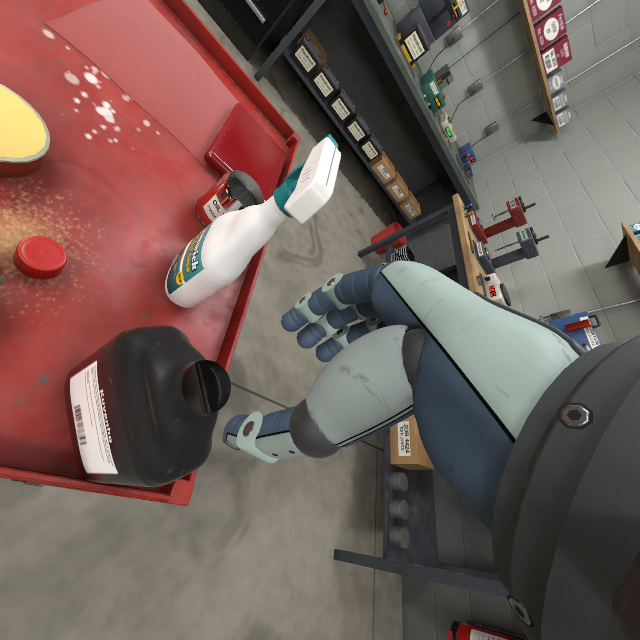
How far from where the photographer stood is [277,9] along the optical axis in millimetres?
2043

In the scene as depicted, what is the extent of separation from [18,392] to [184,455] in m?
0.199

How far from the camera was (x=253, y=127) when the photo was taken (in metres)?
0.635

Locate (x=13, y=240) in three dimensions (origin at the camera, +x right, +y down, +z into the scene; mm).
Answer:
(-309, -80, 313)

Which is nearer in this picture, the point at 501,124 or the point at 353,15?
the point at 353,15

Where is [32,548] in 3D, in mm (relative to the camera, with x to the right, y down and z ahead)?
(-766, 609, 829)

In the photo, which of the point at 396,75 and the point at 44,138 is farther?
the point at 396,75

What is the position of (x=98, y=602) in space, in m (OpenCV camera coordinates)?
(-0.636, 0.811, 0.893)

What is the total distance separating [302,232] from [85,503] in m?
1.829

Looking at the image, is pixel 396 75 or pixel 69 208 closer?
pixel 69 208

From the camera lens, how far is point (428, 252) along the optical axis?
3150 mm

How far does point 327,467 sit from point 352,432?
182.0 centimetres

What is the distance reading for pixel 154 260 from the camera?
1.377 feet

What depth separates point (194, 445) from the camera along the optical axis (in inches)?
8.46

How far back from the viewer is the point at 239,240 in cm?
34.1

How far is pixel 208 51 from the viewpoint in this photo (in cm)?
63.7

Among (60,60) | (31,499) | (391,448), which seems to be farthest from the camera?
(391,448)

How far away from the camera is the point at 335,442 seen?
0.291ft

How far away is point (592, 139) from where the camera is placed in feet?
8.315

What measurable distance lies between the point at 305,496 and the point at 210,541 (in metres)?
0.519

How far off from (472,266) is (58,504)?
2.078 meters

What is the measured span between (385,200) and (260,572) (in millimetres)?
3617

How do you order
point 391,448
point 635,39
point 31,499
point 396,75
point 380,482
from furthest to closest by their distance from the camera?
point 635,39, point 396,75, point 380,482, point 391,448, point 31,499
